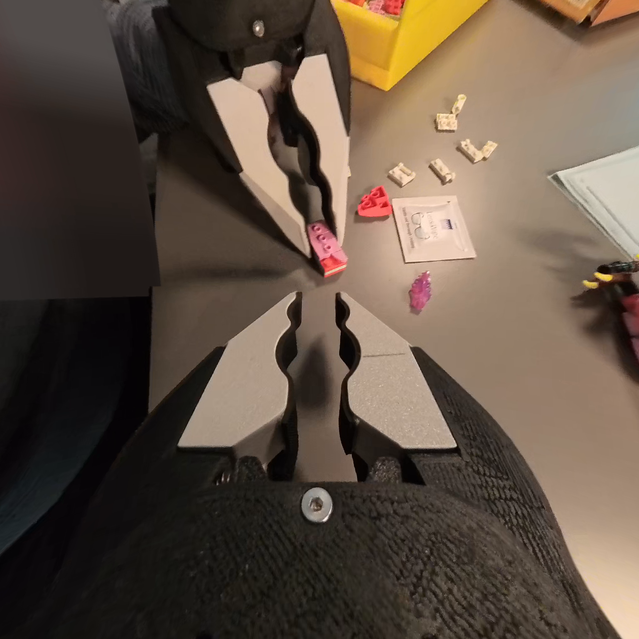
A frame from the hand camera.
Question: Pixel <280, 50> to pixel <336, 227>, how far, in metres?
Answer: 0.095 metres.

Question: What's the z-distance of pixel <260, 396> from the camera, in metres?
Answer: 0.077 metres.

Question: What is the distance between the camera and pixel <280, 50>, in metres?
Answer: 0.143 metres.

